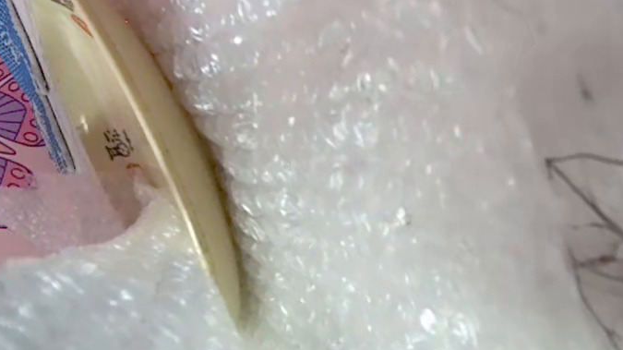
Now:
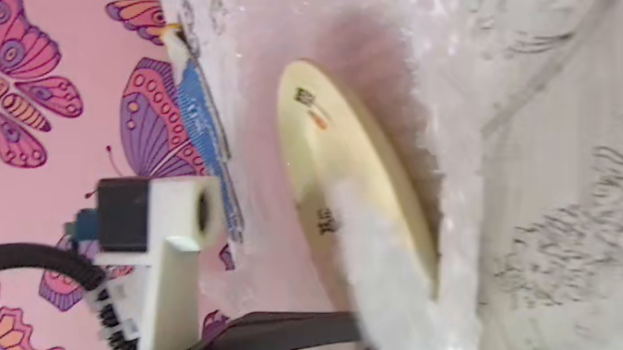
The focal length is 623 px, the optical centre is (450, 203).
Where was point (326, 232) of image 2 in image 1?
[116, 157]
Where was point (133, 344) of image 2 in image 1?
out of view
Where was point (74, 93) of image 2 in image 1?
out of view
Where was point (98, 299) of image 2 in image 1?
out of view
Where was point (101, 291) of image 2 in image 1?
out of view
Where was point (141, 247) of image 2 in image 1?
out of view
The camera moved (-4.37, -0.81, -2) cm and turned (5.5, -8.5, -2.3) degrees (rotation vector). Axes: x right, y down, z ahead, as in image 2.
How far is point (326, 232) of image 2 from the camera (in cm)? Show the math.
Match in image 1: (116, 157)
Lens distortion: small
Corrected for the turn = (116, 157) rotated by (-5.5, 8.5, 2.3) degrees = (229, 207)
Parallax in x = 229 - 326 = -97 px
Pixels from centre = 229 - 450 = -221 px
Depth = (focal length · move right - pixels from centre · move ahead) / parallax = (623 · (-4.37) - (-221) · (-2)) / (-97) = (-2722.51 - 442) / (-97) = -3164.51 / (-97) = 32.6 cm
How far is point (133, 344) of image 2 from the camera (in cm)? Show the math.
Match in image 1: out of view, so can't triangulate
Estimated depth ≈ 28.6 cm
